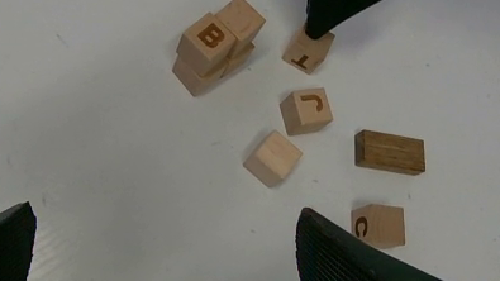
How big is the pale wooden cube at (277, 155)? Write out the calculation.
Real span ≈ 3.9 cm
Edges: (257, 178), (290, 141)
Apparent span = √((290 - 257)² + (178 - 141)²) = 50 px
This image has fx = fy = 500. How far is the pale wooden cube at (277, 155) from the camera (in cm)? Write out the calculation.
Distance = focal length · real span / apparent span = 500 · 3.9 / 50 = 39.0 cm
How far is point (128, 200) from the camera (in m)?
0.382
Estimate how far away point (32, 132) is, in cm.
38.3
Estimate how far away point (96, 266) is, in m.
0.363
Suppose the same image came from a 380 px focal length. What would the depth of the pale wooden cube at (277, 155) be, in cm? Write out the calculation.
Distance = focal length · real span / apparent span = 380 · 3.9 / 50 = 29.6 cm
